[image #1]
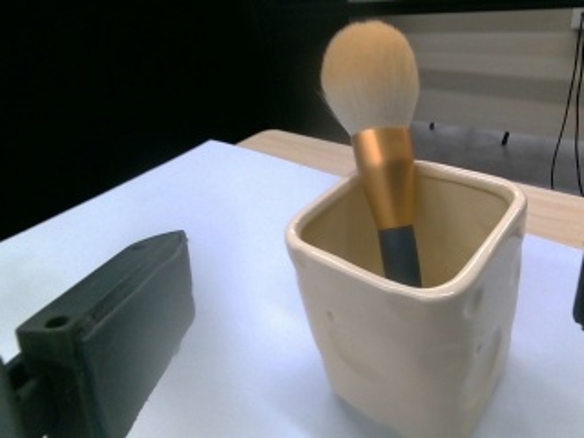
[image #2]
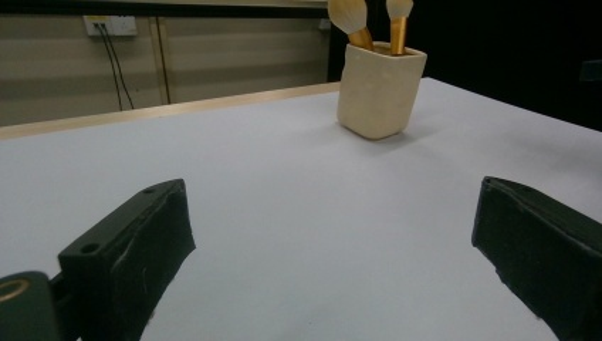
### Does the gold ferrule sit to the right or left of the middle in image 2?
right

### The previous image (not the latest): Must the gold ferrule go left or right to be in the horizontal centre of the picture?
left

